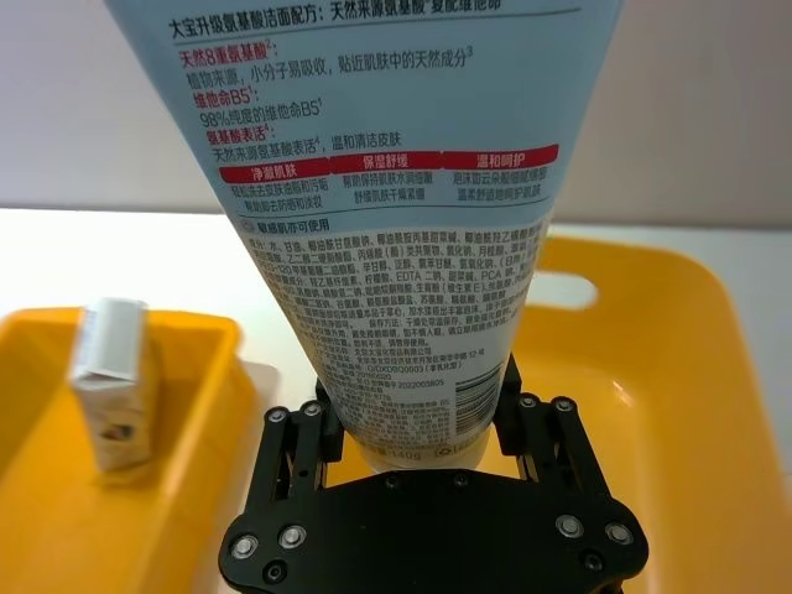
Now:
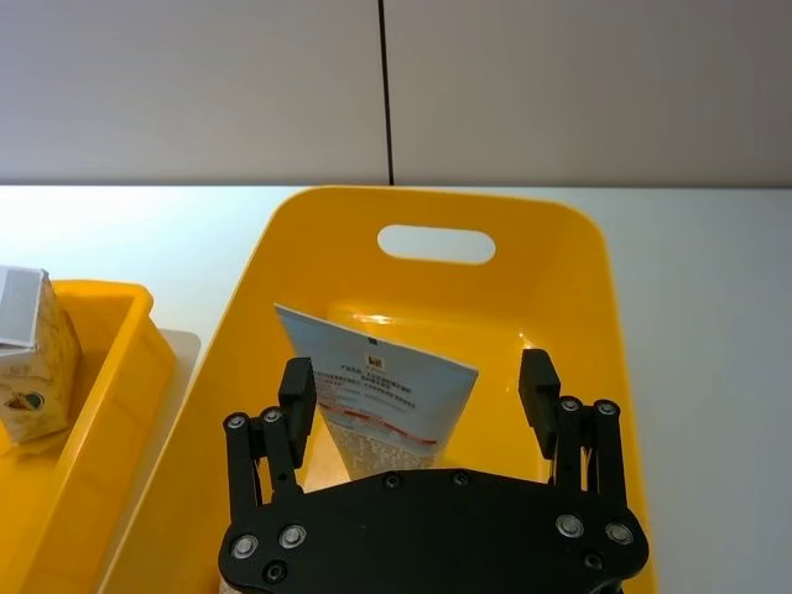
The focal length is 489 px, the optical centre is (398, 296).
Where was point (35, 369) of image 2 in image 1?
[133, 402]
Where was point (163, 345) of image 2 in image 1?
[244, 377]
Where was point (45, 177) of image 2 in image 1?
[131, 204]
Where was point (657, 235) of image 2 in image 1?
[758, 280]
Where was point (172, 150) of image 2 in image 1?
hidden
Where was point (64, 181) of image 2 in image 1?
[149, 208]
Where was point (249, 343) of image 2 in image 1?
hidden
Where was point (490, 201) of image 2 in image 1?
[596, 244]
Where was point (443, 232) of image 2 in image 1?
hidden
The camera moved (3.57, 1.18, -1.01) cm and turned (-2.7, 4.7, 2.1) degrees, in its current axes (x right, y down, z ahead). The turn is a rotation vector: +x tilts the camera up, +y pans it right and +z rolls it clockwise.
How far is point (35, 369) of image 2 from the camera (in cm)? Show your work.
Match in image 1: (133, 402)
Lens distortion: small
With the camera's turn undone = (133, 402) rotated by (2.7, -4.7, -2.1) degrees = (85, 393)
Parallax in x = 85 − 35 = 50 px
Pixels from centre = 85 − 398 = -313 px
Depth = (focal length × move right − pixels from centre × move ahead) / parallax = (489 × 3.57 − (-313) × (-1.01)) / 50 = (1745.73 − 316.13) / 50 = 1429.6 / 50 = 28.6 cm
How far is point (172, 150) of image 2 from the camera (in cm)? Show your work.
Match in image 1: hidden, so can't triangulate
Depth by eye ≈ 48.9 cm
